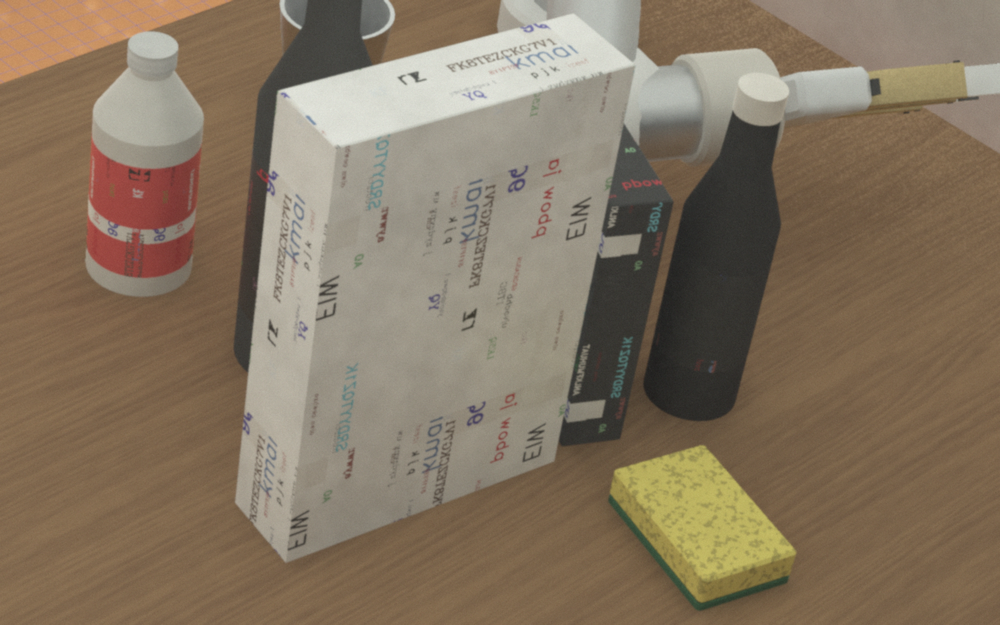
Query: Distance from the sponge at <701, 527> to the box at <424, 277>? Answer in m. Tell me briefly.
Result: 0.24 metres
Query: Work out how far the box at <424, 277> is from the camera's viewpoint. Answer in m. Tell me briefly.
Result: Roughly 1.35 metres from the viewpoint.
Query: How distant is the surface at <764, 233> from the surface at <117, 222>? Answer in m. Tell me briefly.
Result: It comes to 0.40 metres.
Query: What is the distance between the camera and the bottle at <144, 174>? Answer in m. Tell me briefly.
Result: Around 1.54 metres.
